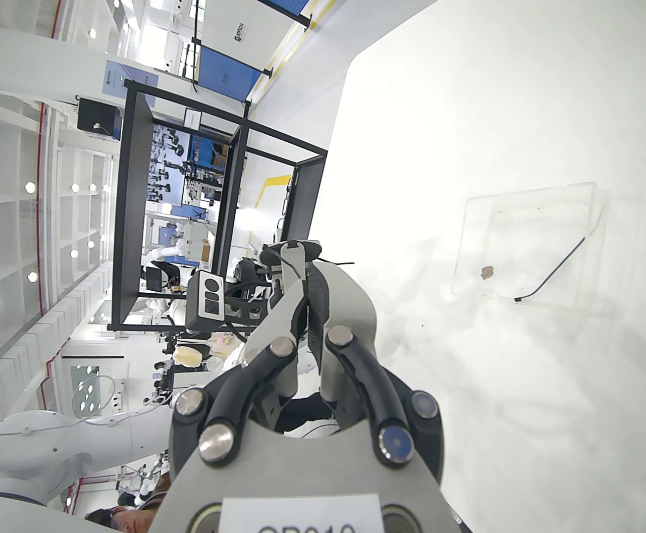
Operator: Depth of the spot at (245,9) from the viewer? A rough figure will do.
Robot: Roughly 265 cm from the viewpoint.
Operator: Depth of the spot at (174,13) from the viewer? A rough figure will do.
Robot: Roughly 362 cm from the viewpoint.
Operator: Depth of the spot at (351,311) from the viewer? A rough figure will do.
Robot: Roughly 9 cm from the viewpoint.
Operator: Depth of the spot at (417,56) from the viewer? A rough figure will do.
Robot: Roughly 37 cm from the viewpoint.
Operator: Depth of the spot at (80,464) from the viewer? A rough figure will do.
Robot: Roughly 36 cm from the viewpoint.
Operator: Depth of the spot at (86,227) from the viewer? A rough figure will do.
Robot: Roughly 447 cm from the viewpoint.
